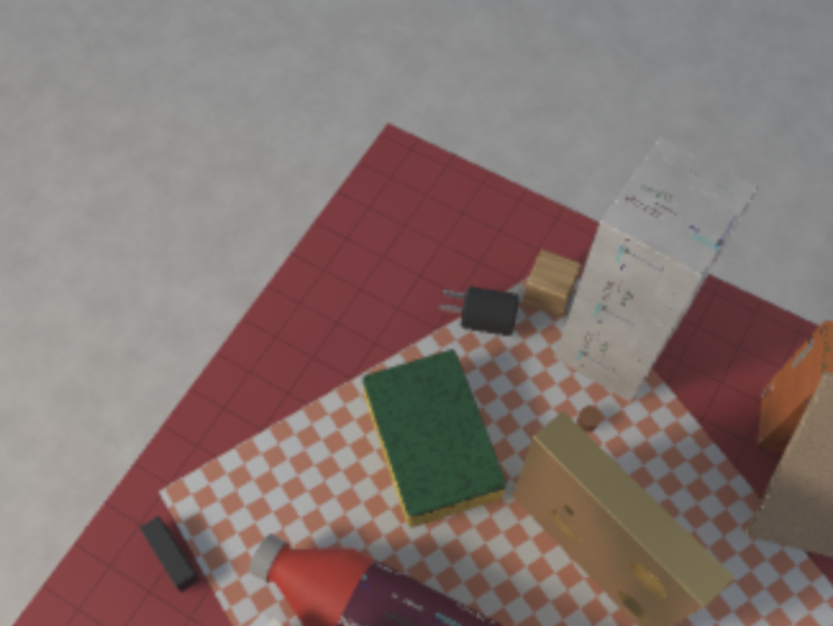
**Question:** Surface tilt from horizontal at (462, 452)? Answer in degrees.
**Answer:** 0 degrees

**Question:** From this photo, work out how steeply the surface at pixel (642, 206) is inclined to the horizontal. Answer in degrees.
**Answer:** 0 degrees

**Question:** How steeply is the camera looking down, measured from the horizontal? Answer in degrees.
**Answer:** 61 degrees

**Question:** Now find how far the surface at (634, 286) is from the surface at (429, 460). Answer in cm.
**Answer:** 18.3 centimeters

